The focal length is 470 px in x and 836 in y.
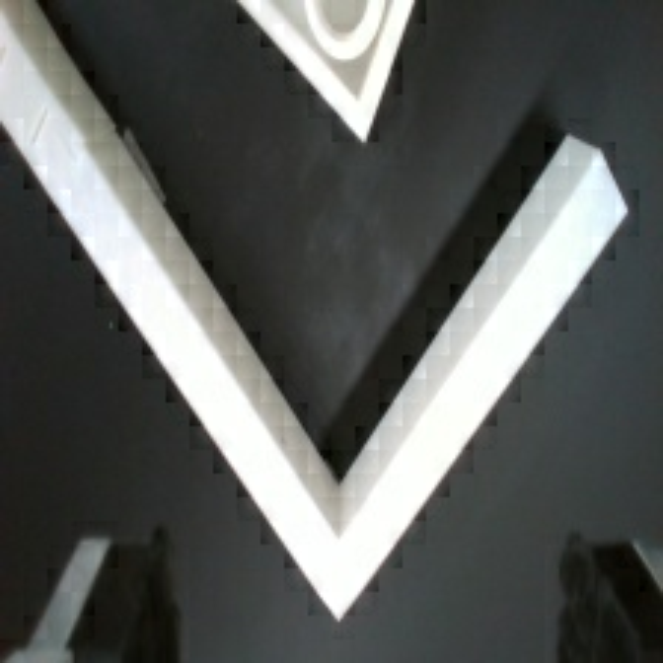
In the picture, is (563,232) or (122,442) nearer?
(563,232)

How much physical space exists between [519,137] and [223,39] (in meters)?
0.139

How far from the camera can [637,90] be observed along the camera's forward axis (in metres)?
0.216

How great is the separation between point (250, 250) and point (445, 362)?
3.88 inches

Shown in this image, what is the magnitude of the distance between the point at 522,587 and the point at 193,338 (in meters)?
0.197

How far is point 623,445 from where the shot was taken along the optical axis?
252 millimetres

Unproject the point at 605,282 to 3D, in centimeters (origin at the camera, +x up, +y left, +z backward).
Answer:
(1.2, -13.4, -23.4)

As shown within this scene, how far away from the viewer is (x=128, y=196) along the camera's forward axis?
0.673ft

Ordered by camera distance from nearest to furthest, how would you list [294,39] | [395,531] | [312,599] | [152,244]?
1. [294,39]
2. [152,244]
3. [395,531]
4. [312,599]

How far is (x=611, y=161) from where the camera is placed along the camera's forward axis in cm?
22.2

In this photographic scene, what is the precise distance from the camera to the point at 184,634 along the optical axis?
0.273 meters

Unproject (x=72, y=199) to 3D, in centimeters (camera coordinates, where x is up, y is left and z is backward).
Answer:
(3.0, 11.1, -19.8)

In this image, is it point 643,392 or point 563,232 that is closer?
point 563,232

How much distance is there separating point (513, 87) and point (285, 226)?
0.112 meters

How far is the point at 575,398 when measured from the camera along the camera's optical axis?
9.68 inches

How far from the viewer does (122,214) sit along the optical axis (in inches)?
7.87

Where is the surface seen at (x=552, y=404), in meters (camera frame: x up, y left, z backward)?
(-0.023, -0.113, -0.246)

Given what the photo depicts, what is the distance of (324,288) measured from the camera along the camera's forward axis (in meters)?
0.233

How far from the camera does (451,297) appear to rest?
0.233m

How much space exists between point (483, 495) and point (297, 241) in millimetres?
128

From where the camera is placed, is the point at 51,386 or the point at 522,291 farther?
the point at 51,386

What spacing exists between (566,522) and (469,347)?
0.341ft

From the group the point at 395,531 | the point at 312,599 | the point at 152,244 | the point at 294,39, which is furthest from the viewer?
the point at 312,599
